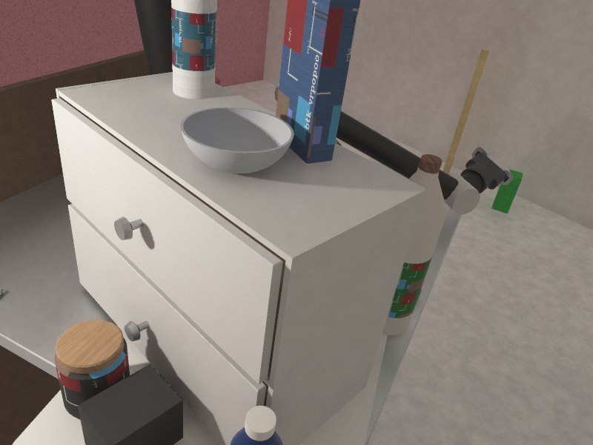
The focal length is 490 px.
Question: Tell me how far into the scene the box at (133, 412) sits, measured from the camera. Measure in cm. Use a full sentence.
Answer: The box at (133, 412) has a depth from the camera of 57.3 centimeters.

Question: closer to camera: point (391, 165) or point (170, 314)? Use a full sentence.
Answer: Comparing point (391, 165) and point (170, 314), the smaller distance from the camera belongs to point (170, 314).

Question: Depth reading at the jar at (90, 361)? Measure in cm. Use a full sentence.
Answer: The camera sees the jar at (90, 361) at a depth of 59.1 centimeters.

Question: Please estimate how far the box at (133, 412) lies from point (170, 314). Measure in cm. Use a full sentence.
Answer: In the real scene, the box at (133, 412) and point (170, 314) are separated by 11.8 centimeters, point to point.

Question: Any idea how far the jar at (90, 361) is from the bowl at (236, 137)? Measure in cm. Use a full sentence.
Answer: Measured point to point, the jar at (90, 361) and the bowl at (236, 137) are 32.1 centimeters apart.

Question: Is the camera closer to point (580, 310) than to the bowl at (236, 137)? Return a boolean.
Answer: False

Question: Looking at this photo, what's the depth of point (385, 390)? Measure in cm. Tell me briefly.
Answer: From the lens, point (385, 390) is about 74.0 centimeters away.

